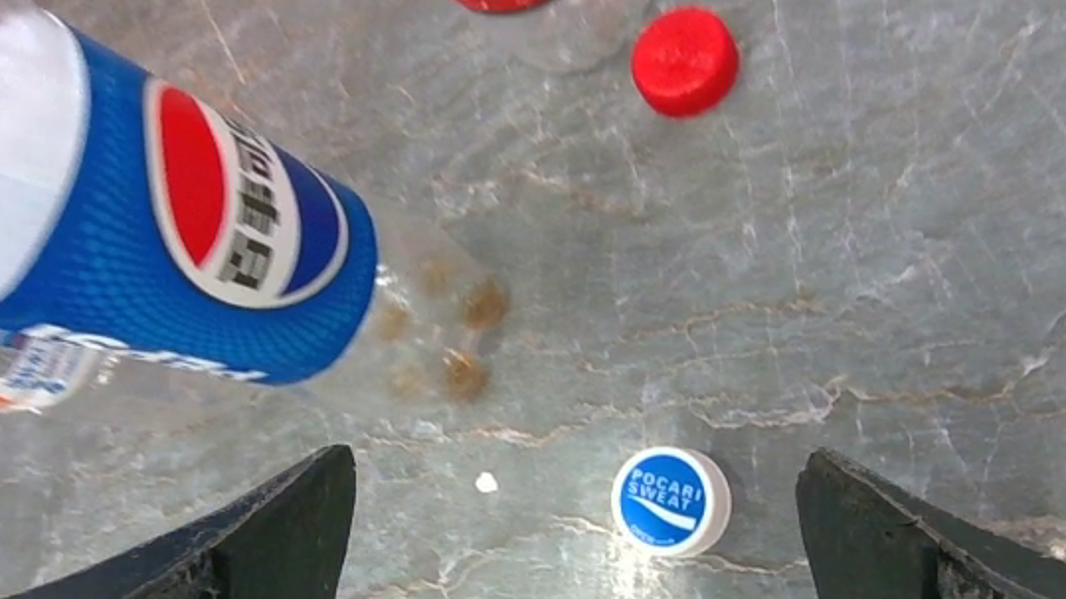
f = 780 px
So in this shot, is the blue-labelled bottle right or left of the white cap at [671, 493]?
left
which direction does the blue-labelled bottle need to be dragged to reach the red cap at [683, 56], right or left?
right
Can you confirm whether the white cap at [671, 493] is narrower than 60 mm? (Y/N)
Y
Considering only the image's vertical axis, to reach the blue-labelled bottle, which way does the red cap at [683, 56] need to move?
down
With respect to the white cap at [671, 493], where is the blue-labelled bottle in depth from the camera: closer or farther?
closer
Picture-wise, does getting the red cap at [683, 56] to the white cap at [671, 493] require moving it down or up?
down
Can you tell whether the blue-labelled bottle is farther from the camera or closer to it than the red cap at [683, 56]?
closer
